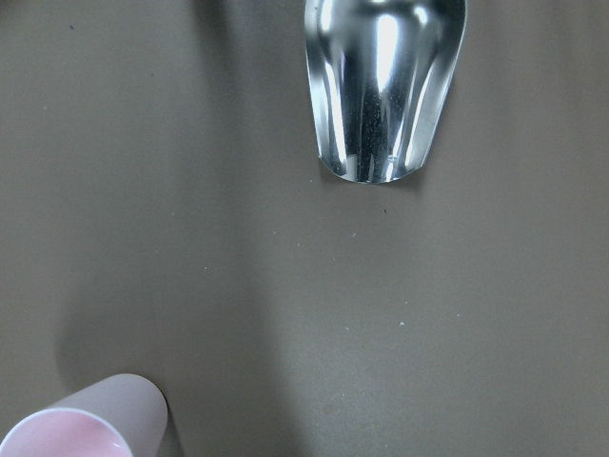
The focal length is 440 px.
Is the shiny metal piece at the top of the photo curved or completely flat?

Curved

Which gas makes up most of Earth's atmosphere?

Nitrogen

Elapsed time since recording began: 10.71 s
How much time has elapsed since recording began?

10.71 s

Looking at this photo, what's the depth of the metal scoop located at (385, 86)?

I'd estimate 27.2 cm.

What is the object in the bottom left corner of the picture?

It is a pale pink cup lying on its side.

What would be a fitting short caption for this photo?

Metal scoop and cup on a gray surface

